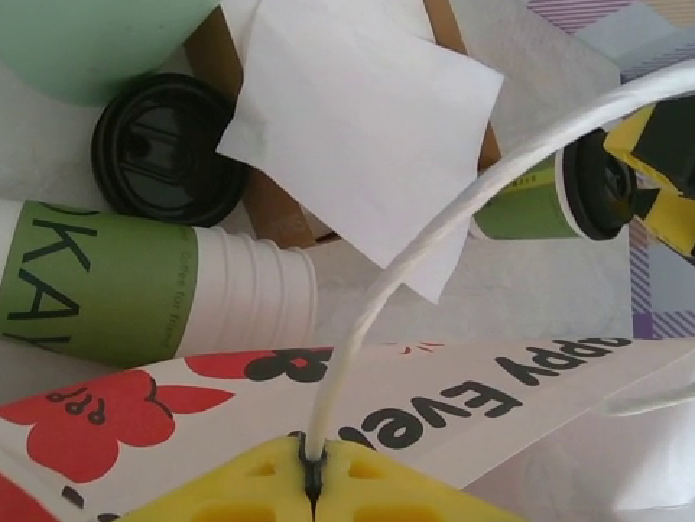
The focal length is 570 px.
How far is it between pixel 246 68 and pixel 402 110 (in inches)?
5.45

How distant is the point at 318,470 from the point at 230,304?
0.20m

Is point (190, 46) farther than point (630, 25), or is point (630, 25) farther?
point (630, 25)

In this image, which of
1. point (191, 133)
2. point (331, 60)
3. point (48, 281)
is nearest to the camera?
point (48, 281)

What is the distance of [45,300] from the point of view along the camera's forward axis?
0.23 m

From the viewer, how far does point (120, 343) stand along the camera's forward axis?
0.832 feet

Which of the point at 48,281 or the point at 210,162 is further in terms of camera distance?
the point at 210,162

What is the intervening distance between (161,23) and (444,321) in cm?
32.4

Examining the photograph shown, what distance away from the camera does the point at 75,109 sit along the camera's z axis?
1.035ft

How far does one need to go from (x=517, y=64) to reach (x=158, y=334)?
492 millimetres

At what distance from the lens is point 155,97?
309 mm

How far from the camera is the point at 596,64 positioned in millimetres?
701

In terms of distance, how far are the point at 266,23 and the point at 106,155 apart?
13.6cm

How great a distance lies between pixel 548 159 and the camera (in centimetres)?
42.6

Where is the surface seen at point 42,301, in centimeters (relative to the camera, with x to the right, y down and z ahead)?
(-13.1, 1.7, 23.5)

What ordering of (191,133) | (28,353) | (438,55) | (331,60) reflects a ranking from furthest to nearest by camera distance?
(438,55)
(331,60)
(191,133)
(28,353)

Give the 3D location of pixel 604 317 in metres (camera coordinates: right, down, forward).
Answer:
(0.280, 0.062, 0.636)

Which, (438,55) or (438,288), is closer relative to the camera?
(438,288)

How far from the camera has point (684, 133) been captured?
0.34 metres

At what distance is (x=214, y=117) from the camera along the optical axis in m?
0.33

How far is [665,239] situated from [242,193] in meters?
0.32

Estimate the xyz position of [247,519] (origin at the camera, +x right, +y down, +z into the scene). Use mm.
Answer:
(-13, 33, 72)

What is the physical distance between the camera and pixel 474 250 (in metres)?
0.52
